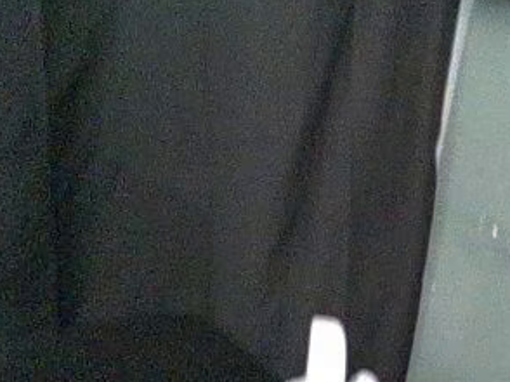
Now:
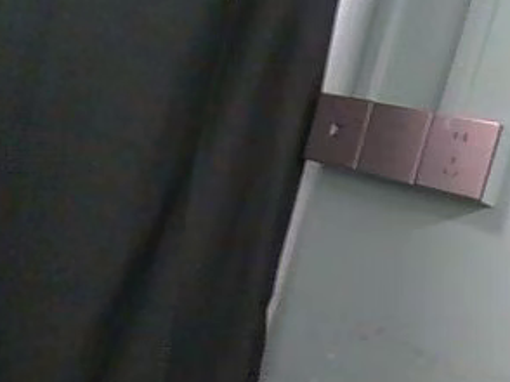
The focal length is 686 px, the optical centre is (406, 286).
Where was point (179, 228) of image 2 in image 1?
[347, 77]
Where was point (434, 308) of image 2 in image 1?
out of view
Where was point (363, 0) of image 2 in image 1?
out of view
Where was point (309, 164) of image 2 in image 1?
out of view
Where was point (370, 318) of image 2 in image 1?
out of view
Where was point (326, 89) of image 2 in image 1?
out of view
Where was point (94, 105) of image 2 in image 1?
out of view
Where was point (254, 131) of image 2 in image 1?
out of view
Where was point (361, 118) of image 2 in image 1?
out of view
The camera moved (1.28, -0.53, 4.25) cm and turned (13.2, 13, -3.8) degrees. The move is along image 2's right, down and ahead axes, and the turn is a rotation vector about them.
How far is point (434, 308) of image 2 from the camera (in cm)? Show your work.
Same point in image 1: out of view, so can't triangulate
Depth by eye ≈ 80.1 cm
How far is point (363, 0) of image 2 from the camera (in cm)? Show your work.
Same point in image 1: out of view, so can't triangulate
Depth by eye ≈ 85.7 cm
